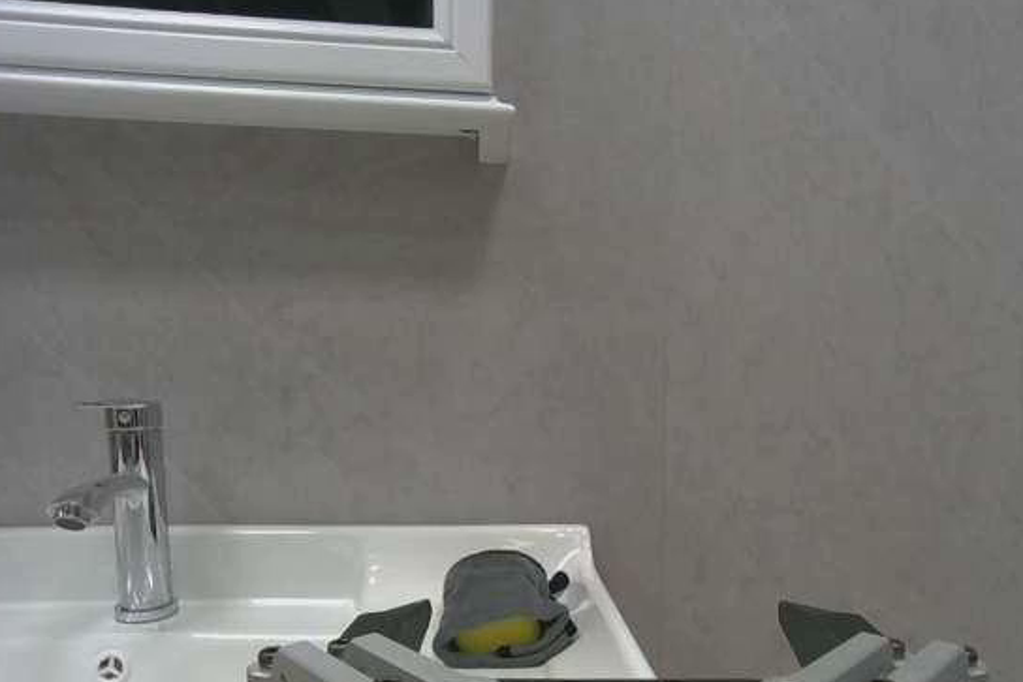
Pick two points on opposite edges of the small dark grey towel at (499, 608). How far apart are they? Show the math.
Real span ≈ 9.3 cm
Endpoints: (444, 608), (565, 608)
Span in pixels = 565 - 444 = 121 px
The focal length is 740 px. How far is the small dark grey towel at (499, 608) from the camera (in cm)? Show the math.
Distance = focal length * real span / span in pixels = 740 * 9.3 / 121 = 56.9 cm
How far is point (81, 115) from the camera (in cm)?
63.4
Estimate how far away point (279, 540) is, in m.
0.70
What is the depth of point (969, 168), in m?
0.78
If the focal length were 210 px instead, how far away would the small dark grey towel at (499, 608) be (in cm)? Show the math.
Distance = focal length * real span / span in pixels = 210 * 9.3 / 121 = 16.1 cm
